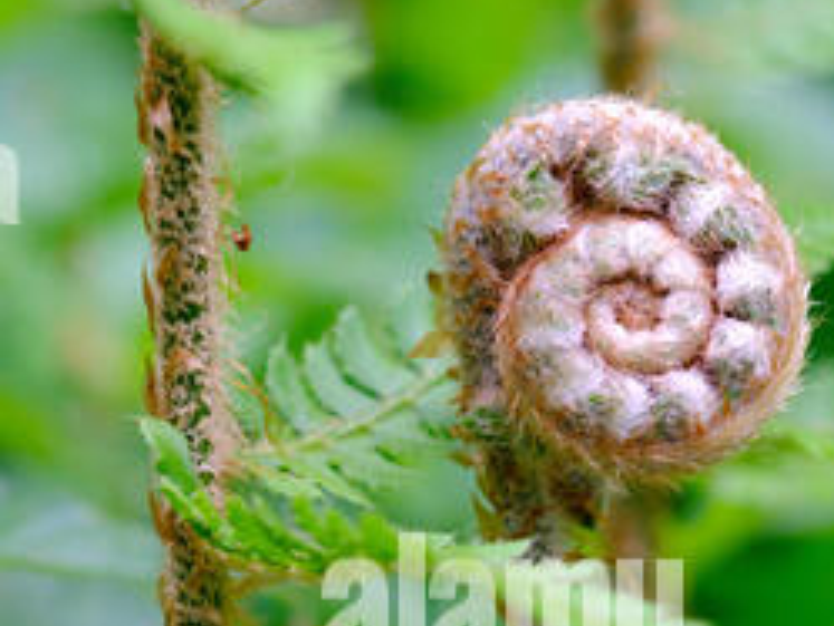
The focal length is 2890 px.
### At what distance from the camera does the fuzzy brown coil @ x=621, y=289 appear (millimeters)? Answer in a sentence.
The fuzzy brown coil @ x=621, y=289 sits 258 mm from the camera.

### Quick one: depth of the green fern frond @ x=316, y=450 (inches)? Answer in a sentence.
The depth of the green fern frond @ x=316, y=450 is 10.9 in.

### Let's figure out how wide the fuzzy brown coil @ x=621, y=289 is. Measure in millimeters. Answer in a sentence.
To grasp the fuzzy brown coil @ x=621, y=289, the gripper must open about 36 mm.

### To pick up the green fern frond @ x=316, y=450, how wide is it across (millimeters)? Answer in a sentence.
The green fern frond @ x=316, y=450 has a width of 21 mm.

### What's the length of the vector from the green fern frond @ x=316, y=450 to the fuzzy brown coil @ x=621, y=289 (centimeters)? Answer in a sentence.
The estimated distance from the fuzzy brown coil @ x=621, y=289 to the green fern frond @ x=316, y=450 is 3.7 cm.

